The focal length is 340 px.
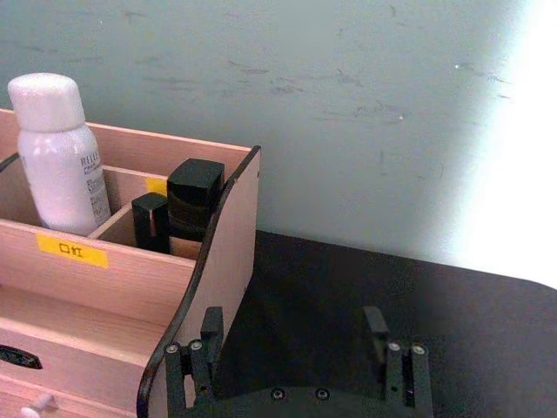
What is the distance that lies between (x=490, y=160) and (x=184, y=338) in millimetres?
331

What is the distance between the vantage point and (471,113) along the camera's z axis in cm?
32.4

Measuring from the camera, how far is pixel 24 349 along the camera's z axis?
17.6 centimetres

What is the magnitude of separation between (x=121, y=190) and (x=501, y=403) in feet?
1.078

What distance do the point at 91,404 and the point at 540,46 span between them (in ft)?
1.383

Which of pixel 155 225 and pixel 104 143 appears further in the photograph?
pixel 104 143

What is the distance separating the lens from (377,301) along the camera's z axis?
0.332 metres

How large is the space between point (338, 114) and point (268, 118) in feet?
0.240

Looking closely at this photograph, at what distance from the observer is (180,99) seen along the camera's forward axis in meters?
0.374

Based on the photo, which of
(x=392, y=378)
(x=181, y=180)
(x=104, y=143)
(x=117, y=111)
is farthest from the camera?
(x=117, y=111)

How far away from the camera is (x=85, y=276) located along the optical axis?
22.6 cm

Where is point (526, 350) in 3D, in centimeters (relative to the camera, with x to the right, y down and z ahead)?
(21.9, 12.3, 29.6)

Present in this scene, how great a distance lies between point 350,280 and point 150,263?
0.216 meters

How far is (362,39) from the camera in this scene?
31.1 centimetres

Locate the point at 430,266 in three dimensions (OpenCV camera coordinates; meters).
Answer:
(0.173, 0.065, 0.384)

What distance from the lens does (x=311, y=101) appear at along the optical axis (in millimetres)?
348

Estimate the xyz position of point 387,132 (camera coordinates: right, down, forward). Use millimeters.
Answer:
(113, -78, 348)

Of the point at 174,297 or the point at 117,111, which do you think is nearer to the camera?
the point at 174,297

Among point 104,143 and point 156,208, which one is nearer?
point 156,208

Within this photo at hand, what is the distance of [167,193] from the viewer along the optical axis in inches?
8.11

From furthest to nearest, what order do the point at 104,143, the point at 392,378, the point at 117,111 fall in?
the point at 117,111
the point at 104,143
the point at 392,378

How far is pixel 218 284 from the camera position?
23.4 centimetres

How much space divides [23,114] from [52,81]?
0.026 m
